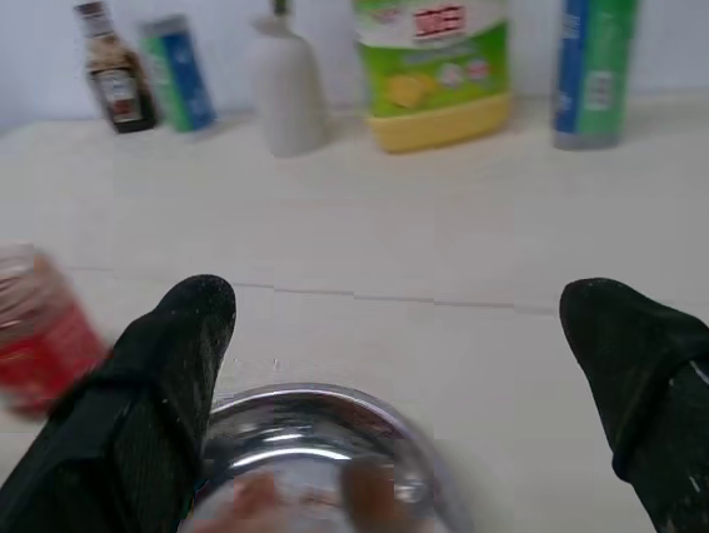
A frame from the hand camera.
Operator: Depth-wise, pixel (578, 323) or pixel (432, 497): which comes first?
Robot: Pixel (578, 323).
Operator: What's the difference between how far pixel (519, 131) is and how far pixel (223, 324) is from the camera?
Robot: 399 millimetres.
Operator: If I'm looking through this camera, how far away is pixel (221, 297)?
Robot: 96 millimetres.
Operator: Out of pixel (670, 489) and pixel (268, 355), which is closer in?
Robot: Pixel (670, 489).
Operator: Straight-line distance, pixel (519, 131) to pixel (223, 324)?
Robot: 465 millimetres.
